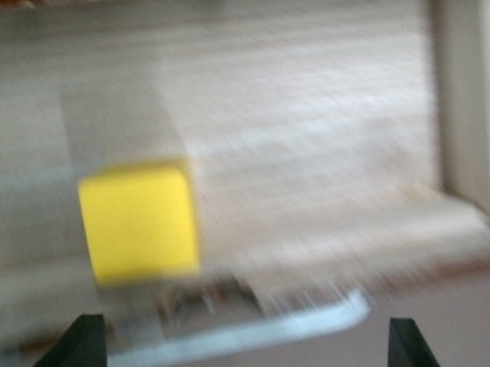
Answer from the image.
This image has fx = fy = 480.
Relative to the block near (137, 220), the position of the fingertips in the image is lower.
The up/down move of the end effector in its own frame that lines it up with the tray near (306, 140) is 0.054 m up.
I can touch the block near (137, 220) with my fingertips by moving 0.055 m to the left, 0.023 m up and 0.058 m forward.
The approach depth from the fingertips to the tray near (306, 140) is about 0.124 m.
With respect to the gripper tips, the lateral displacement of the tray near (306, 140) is 0.025 m to the right.
